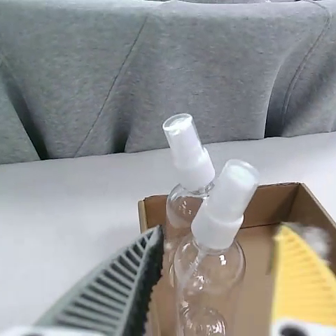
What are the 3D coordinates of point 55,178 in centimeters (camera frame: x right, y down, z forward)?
(-13.4, 1.3, 38.9)

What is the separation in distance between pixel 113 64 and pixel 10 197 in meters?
0.19

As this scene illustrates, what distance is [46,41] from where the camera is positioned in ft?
1.13

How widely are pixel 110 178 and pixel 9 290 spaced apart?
6.30 inches

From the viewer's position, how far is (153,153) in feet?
1.38

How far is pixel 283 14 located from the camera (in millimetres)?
346

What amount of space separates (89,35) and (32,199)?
18.8 centimetres

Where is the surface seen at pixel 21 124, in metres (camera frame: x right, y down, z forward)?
(-0.178, -0.054, 0.401)

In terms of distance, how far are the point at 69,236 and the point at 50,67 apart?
0.19 meters

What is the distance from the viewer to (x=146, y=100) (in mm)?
394

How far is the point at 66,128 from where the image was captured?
16.21 inches

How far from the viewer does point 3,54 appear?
35.2cm

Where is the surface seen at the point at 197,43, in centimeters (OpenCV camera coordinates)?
(3.3, -14.0, 35.4)

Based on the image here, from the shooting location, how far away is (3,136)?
40.3 centimetres

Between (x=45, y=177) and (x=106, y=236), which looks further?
(x=45, y=177)

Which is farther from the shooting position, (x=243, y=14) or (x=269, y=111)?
(x=269, y=111)

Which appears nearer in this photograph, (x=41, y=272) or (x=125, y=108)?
(x=41, y=272)

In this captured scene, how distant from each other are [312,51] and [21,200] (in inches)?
15.17

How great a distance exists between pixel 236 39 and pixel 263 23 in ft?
0.11

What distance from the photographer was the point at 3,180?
0.39 meters

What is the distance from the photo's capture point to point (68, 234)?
314 mm
